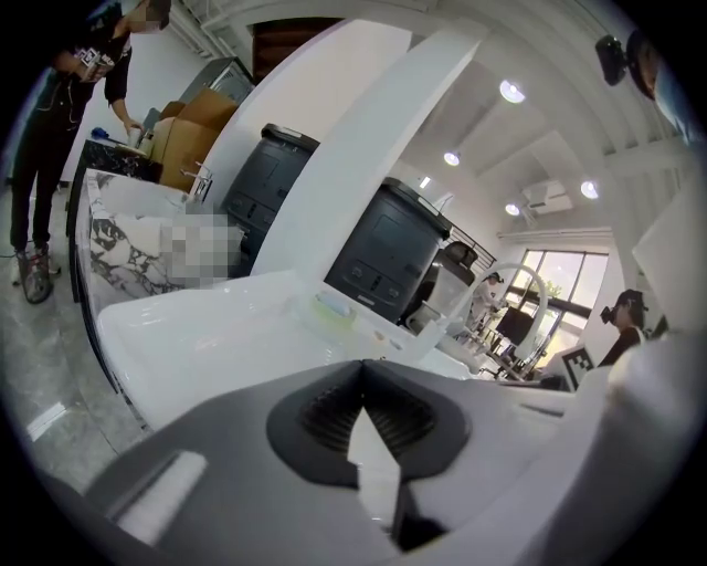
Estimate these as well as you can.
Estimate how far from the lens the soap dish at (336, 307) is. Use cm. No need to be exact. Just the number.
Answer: 41
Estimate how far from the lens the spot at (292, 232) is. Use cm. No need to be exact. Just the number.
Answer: 49
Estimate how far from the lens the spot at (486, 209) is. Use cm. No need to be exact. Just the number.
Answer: 464
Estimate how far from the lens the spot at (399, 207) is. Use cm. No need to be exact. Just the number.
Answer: 75
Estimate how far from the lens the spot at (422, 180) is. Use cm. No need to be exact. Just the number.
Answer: 461
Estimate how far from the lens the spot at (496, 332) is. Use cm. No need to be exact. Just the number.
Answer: 211
